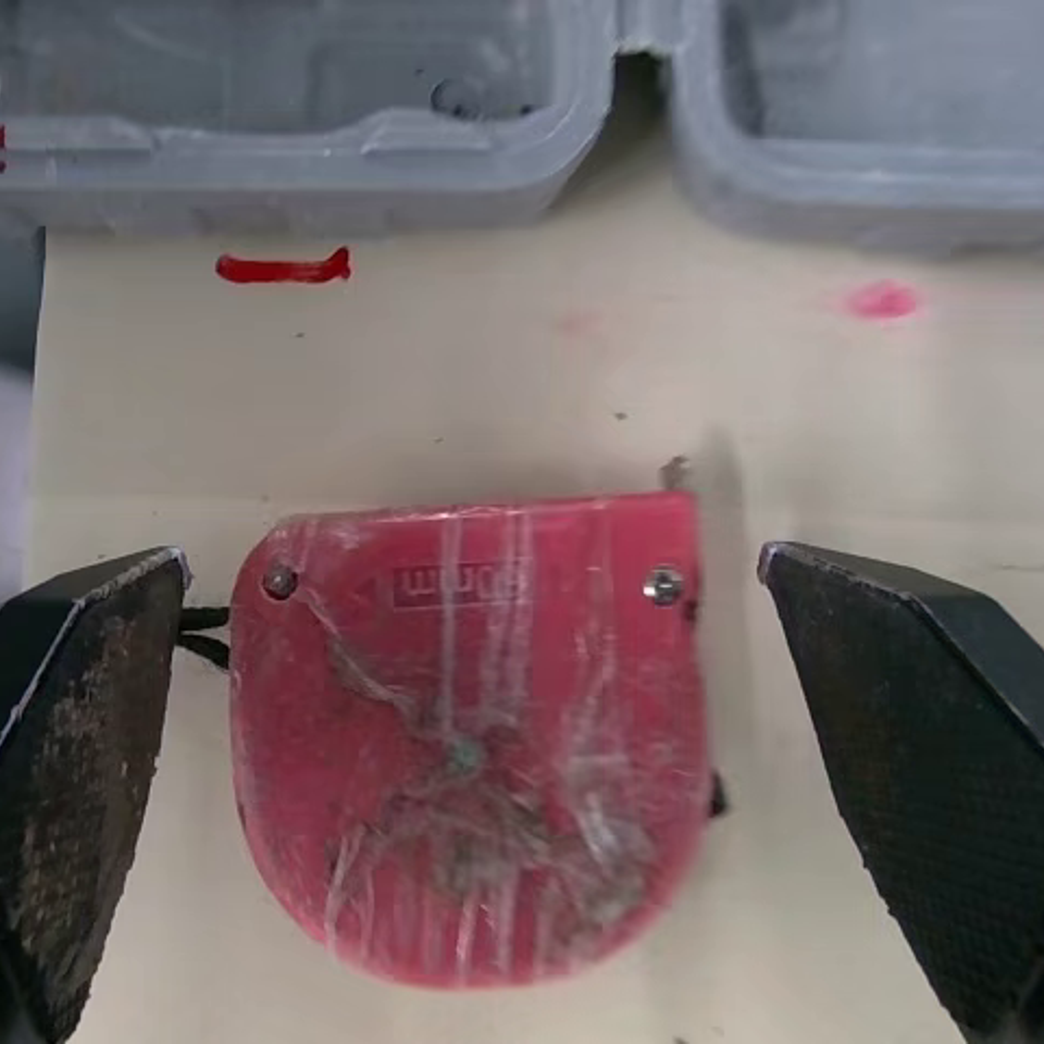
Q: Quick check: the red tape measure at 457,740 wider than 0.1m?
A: no
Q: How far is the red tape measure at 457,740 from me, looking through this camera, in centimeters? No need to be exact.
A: It's about 9cm away.
